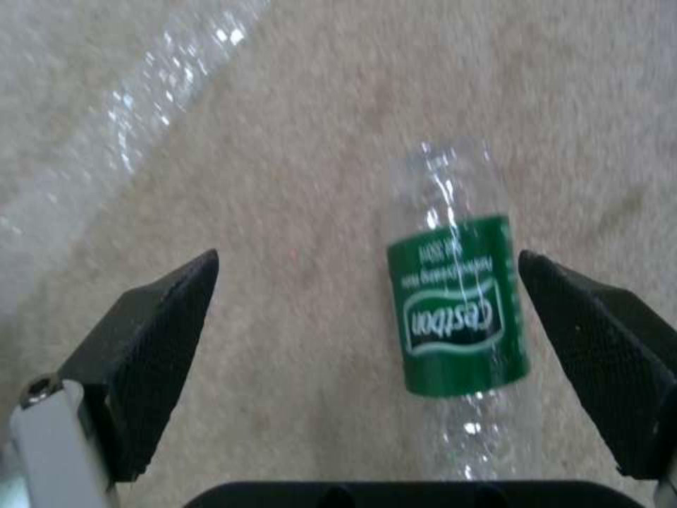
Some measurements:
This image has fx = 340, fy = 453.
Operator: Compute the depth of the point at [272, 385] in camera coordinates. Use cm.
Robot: 20 centimeters or so.
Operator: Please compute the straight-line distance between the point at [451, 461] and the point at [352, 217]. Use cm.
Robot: It's about 11 centimeters.
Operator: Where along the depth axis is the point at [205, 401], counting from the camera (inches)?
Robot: It's about 8 inches away.
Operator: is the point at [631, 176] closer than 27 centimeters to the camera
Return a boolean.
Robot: true
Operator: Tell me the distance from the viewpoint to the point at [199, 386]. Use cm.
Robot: It's 20 centimeters away.
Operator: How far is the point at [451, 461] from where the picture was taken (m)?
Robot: Depth: 0.18 meters.
